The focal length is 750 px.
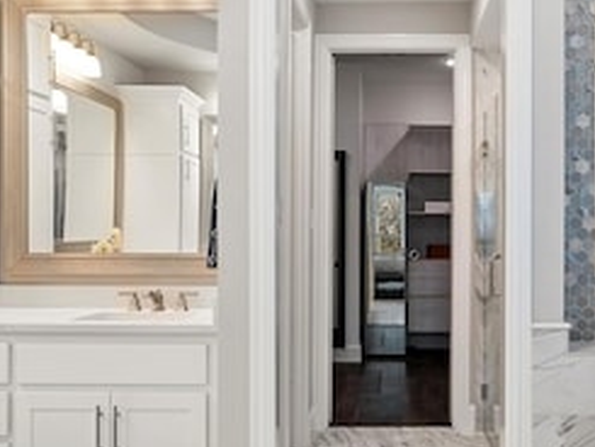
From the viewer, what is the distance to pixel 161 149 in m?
3.41

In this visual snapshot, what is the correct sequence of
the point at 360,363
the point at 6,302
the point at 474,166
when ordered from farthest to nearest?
the point at 360,363, the point at 474,166, the point at 6,302

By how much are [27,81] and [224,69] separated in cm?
122

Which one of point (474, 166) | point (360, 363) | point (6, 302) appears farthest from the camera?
point (360, 363)

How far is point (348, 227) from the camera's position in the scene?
7148 mm

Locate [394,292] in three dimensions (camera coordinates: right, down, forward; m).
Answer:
(0.95, 0.67, 7.07)

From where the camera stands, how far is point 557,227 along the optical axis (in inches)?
95.4

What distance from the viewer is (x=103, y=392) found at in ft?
8.90

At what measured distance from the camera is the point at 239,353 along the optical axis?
2541 mm

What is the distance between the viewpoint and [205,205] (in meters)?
3.37

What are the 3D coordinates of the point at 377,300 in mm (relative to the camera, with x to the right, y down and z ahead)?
(792, 737, 7089)

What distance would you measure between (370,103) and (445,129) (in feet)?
2.55

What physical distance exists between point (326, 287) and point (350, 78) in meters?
3.16

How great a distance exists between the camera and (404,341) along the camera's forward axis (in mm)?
7040

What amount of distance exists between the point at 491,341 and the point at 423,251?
3.27 meters

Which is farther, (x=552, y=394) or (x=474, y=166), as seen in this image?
(x=474, y=166)

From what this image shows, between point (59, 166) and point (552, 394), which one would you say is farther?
point (59, 166)

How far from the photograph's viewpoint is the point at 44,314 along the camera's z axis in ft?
9.96

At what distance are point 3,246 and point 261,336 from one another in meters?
1.44

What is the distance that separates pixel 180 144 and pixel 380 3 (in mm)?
1730

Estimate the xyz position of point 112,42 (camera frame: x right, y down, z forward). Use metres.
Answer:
(-0.79, -0.79, 3.43)

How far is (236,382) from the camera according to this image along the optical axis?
2.54 metres
